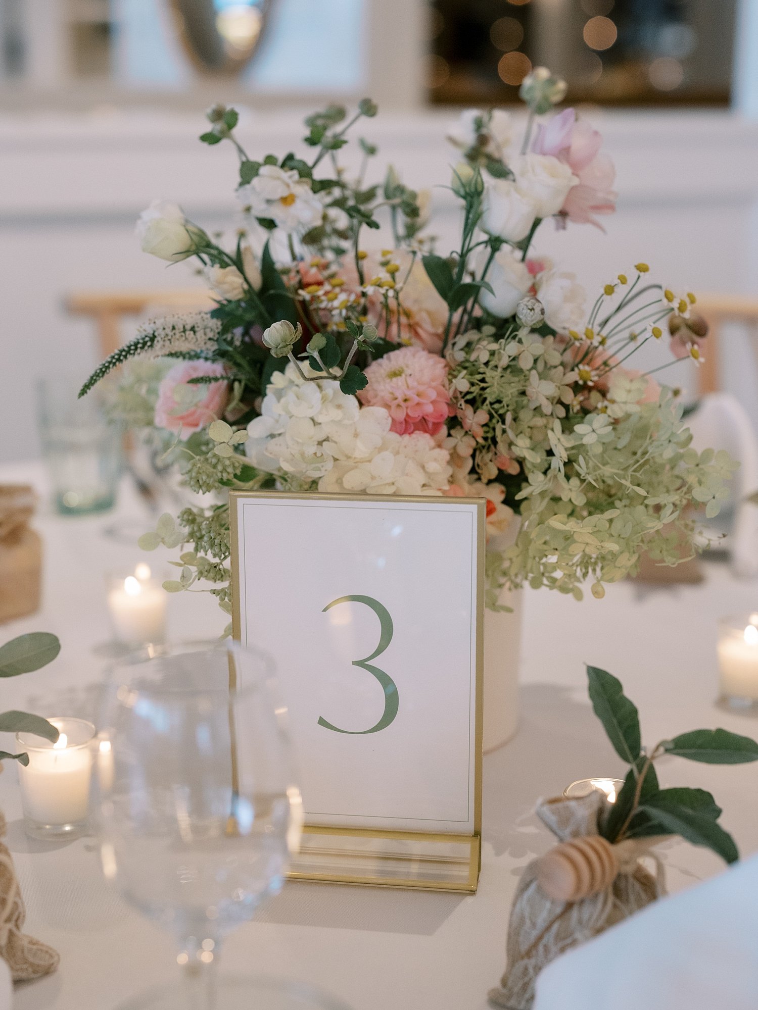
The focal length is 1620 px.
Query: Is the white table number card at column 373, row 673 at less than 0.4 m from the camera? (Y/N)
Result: N
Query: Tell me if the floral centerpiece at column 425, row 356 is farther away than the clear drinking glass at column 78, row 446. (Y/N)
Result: N
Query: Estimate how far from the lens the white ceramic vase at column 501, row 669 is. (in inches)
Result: The depth is 36.9 in.
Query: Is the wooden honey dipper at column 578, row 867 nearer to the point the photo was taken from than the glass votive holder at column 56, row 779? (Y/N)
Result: Y
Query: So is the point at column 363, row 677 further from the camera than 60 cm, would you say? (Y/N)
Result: Y
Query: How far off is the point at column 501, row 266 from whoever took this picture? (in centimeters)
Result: It's about 87.1 cm away.
